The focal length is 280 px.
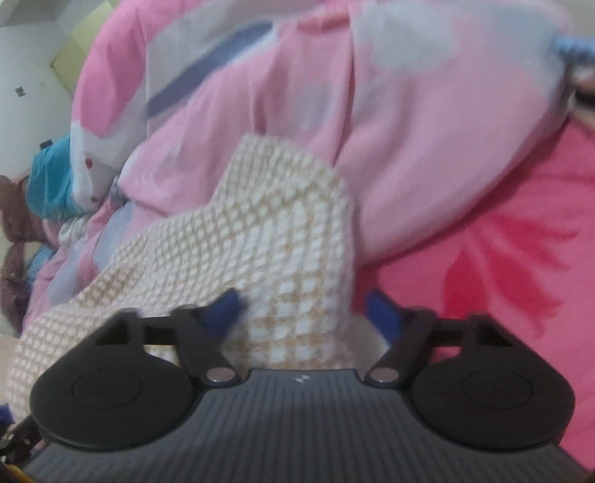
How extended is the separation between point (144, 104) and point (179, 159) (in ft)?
0.578

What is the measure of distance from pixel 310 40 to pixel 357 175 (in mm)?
134

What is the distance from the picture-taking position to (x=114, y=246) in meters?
0.371

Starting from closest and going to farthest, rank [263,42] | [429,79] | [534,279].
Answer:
[534,279], [429,79], [263,42]

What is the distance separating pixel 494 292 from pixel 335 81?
0.196 metres

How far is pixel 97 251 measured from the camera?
1.372 ft

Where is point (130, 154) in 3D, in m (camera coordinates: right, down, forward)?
(-0.315, -0.145, 0.419)

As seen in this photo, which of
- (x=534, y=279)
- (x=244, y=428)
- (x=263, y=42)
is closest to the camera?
(x=244, y=428)

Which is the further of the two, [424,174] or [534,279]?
[424,174]

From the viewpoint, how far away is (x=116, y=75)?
0.330m

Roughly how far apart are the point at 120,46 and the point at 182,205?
0.308 m

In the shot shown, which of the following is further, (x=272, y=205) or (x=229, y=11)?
(x=229, y=11)

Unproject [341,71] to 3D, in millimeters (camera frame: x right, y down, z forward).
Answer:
(31, -131, 194)

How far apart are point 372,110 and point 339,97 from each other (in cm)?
2.8

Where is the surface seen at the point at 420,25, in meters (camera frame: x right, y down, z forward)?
(0.100, -0.178, 0.170)

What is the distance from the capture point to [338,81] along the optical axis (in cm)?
19.7

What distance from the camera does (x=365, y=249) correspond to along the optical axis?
0.204 meters

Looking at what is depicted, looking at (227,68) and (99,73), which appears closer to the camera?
(227,68)

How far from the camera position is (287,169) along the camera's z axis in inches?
7.75

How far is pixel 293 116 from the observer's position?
22.5 cm

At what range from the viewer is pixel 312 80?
0.209 m

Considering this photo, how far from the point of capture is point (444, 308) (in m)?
0.159

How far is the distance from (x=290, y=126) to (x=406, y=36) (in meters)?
0.130
